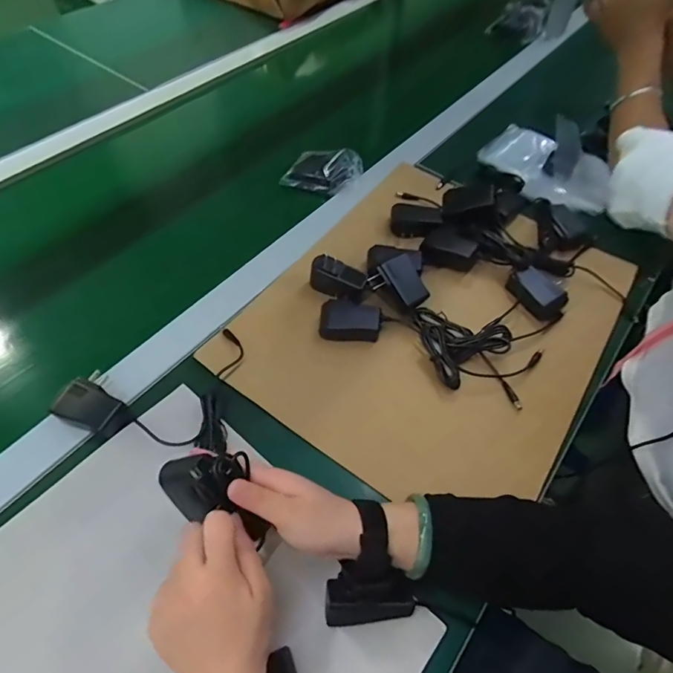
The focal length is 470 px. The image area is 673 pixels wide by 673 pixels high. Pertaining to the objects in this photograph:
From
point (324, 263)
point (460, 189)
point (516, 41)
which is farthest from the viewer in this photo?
point (516, 41)

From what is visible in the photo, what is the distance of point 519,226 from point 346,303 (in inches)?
11.92

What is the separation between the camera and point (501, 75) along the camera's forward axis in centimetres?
100.9

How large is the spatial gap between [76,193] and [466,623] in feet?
2.562

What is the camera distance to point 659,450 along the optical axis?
446 millimetres

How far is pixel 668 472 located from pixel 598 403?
107 millimetres

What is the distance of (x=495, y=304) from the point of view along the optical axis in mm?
614

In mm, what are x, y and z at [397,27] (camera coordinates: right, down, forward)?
(176, -896, 1354)

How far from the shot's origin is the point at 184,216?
0.745 meters

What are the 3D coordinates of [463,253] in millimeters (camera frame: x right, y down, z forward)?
(173, -112, 631)

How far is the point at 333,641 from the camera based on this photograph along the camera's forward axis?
0.390m

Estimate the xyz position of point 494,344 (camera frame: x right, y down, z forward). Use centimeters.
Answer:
(18.6, 0.9, 54.9)

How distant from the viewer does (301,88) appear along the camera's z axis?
50.52 inches

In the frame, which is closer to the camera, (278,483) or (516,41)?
(278,483)

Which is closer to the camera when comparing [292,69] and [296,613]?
[296,613]

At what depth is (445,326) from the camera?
57.2 cm

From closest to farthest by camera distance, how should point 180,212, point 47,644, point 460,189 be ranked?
point 47,644
point 460,189
point 180,212

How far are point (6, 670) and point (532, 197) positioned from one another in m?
0.833

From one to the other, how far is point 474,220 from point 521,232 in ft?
0.274

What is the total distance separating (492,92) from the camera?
3.189ft

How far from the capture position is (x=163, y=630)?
32.3cm

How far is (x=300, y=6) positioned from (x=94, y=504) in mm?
1119

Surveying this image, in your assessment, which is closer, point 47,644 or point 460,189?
point 47,644
